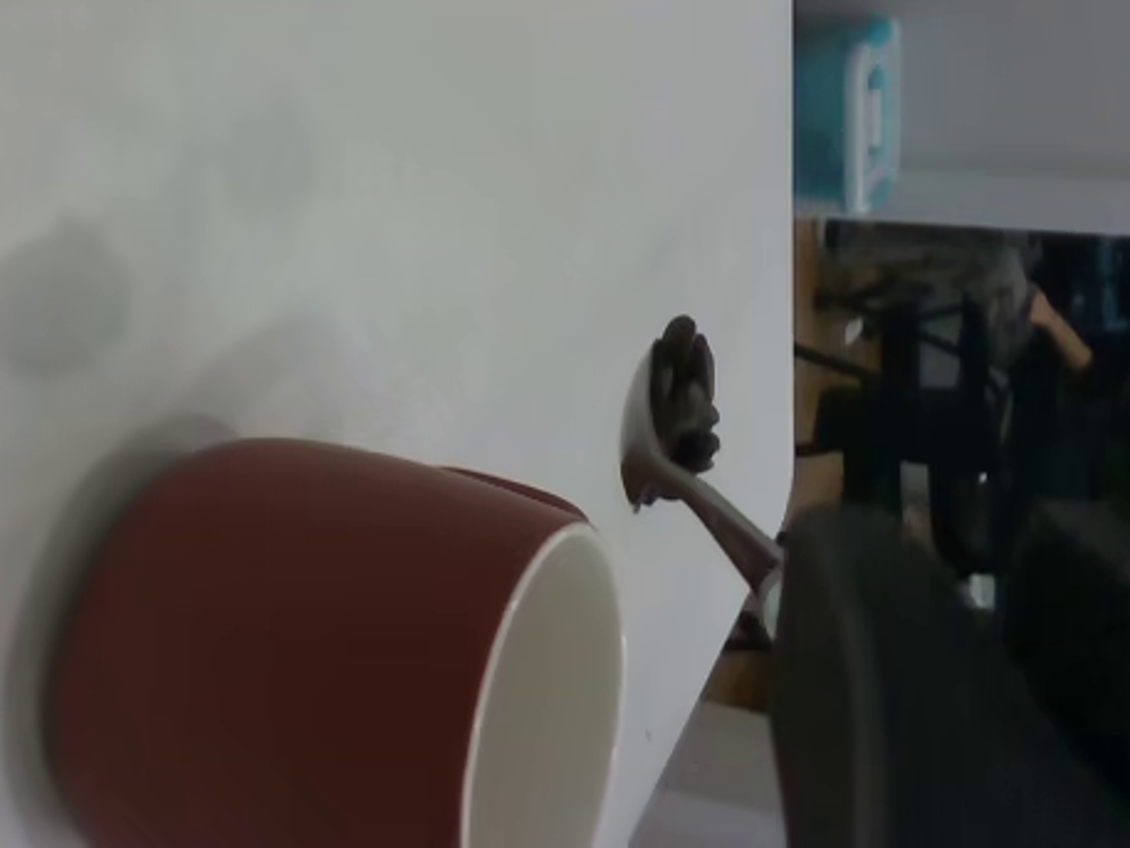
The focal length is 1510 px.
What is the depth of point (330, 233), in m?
0.362
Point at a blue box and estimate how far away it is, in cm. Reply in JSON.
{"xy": [854, 110], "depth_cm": 144.5}
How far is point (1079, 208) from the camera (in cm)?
143.9
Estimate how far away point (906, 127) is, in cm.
148.1
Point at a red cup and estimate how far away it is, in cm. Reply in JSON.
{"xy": [280, 653], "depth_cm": 25.5}
